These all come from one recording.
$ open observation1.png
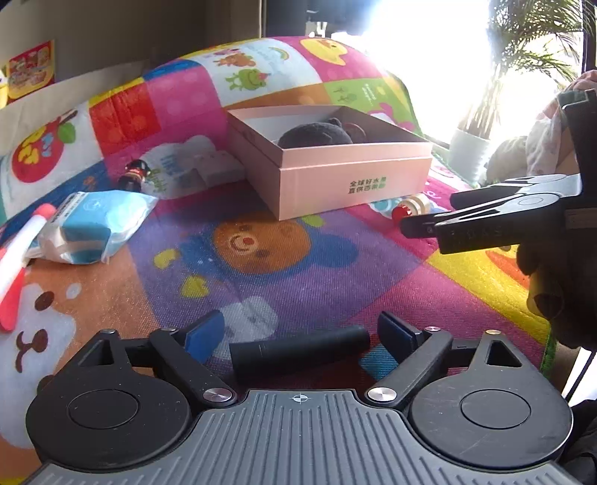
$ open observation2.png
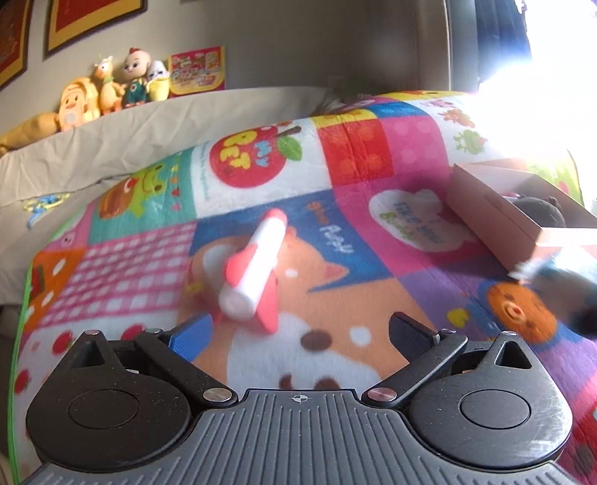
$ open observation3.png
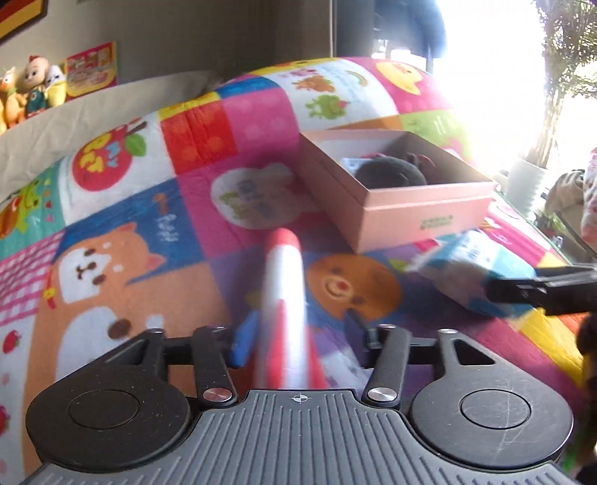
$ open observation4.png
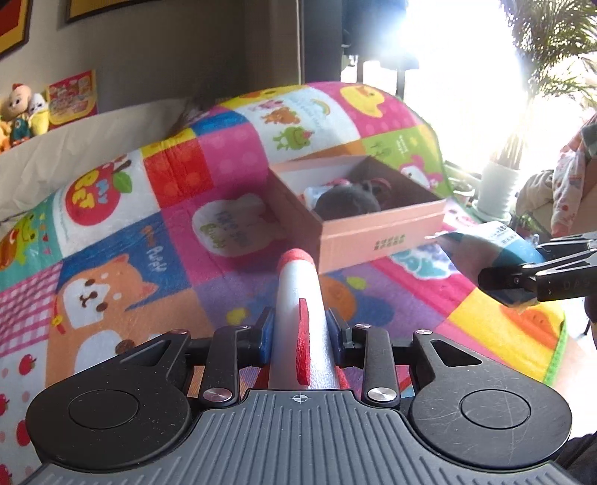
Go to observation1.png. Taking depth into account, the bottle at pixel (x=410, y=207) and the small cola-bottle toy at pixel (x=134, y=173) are 30.6 centimetres apart.
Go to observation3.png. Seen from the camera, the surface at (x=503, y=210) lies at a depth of 38.5 centimetres.
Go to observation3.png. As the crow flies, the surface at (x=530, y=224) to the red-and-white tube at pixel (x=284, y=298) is 44.6 centimetres.
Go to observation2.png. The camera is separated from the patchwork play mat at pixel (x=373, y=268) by 26.8 centimetres.
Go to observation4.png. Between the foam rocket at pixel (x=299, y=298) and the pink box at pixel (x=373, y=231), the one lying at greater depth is the pink box.
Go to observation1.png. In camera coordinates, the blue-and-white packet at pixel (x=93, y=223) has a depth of 17.1 centimetres.
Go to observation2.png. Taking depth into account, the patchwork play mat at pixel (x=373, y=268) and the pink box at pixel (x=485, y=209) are 17.4 centimetres apart.
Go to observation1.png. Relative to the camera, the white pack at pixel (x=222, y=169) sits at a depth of 30.8 centimetres.
